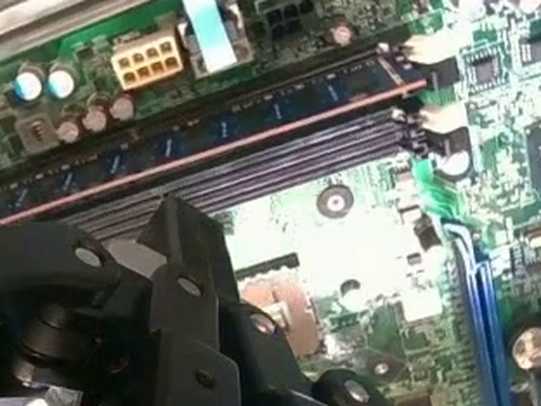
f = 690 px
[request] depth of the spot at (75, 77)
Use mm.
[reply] 198
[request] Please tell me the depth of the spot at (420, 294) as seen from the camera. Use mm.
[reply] 253
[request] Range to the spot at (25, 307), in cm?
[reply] 9.6
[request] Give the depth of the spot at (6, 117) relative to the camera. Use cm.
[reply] 20.6
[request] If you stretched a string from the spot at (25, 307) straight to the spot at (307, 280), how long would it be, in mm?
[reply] 157
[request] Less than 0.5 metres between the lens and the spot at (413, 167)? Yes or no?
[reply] yes
